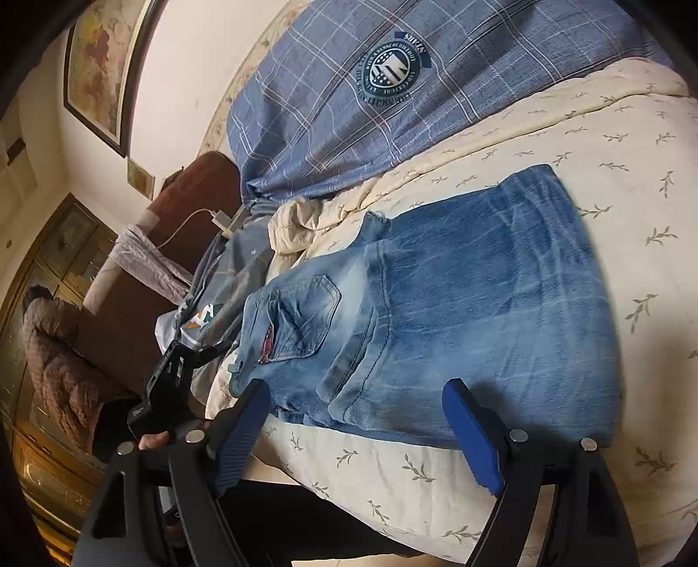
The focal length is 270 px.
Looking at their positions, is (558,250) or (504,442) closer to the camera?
(504,442)

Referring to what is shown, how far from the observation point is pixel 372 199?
0.43 metres

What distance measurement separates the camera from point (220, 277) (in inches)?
22.57

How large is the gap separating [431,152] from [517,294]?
315mm

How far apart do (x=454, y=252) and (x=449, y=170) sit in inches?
6.99

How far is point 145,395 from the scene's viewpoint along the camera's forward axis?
22.3 cm

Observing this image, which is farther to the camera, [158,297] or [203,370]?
[158,297]

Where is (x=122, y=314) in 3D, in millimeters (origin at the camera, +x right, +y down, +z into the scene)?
(-788, 27, 661)

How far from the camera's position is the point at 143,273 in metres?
0.70

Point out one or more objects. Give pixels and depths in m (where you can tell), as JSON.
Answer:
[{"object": "blue plaid pillow", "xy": [349, 87], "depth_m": 0.392}, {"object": "jeans", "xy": [458, 323], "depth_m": 0.162}, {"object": "cream leaf-print bedspread", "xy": [589, 144]}]

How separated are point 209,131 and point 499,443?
1.33 meters

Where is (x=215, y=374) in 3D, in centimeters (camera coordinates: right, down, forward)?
(-25.7, 12.5, 44.3)

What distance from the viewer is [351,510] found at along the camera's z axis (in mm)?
161

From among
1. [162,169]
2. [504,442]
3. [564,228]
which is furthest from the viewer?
[162,169]

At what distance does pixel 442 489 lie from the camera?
0.12 m

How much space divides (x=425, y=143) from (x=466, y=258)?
0.30 metres

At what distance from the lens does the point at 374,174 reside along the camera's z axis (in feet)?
1.48

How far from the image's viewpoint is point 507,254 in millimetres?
148
